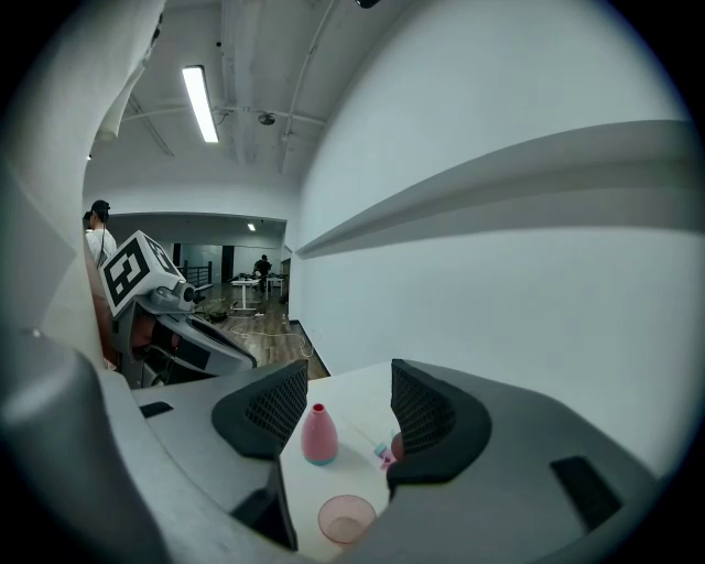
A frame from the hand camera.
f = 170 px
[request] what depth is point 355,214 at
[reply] Roughly 90.9 cm.
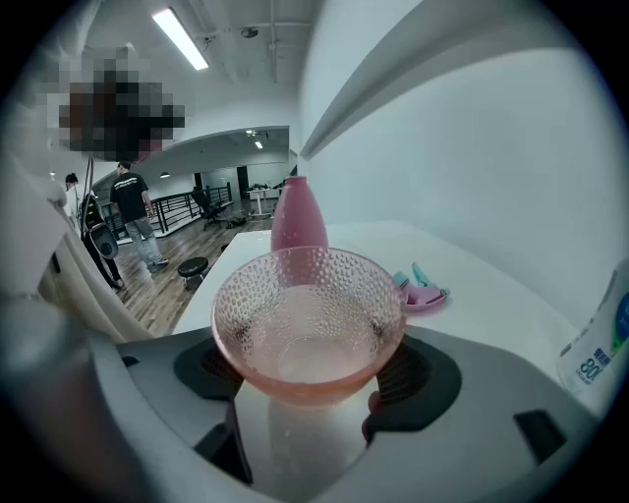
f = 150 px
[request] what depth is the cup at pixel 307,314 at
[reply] Roughly 9.5 cm.
